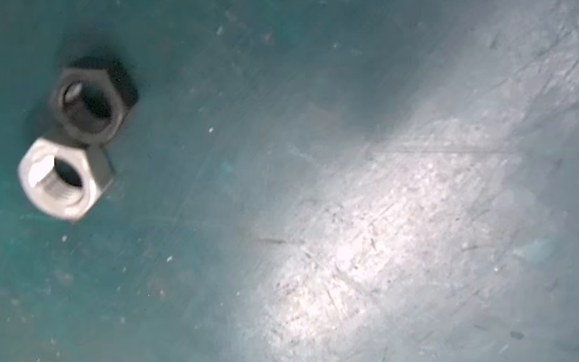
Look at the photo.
From where this photo was taken, how far away is the paired black nut at (x=93, y=98)? -> 13.8 centimeters
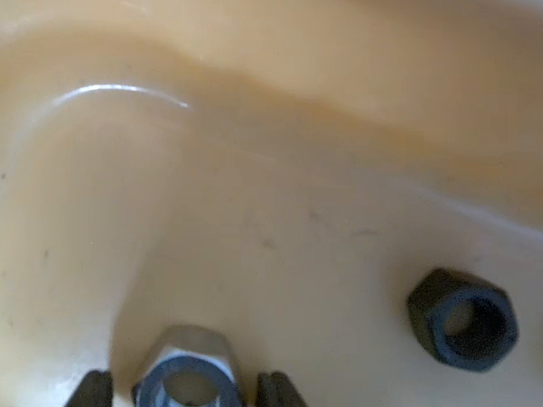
From where this photo was taken, how far away is pixel (x=513, y=185)? -> 10.8 centimeters
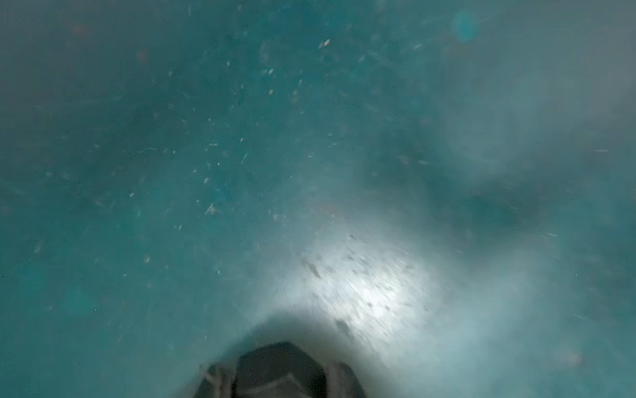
From where this photo was taken, how far away is pixel (x=295, y=210)? -> 18.4 centimeters
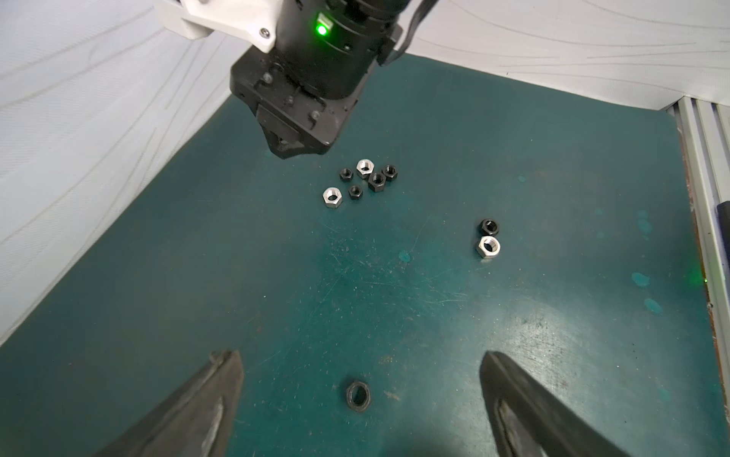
From where this photo was taken, how far away is the lone black nut at (x=358, y=395)? -> 25.3 centimeters
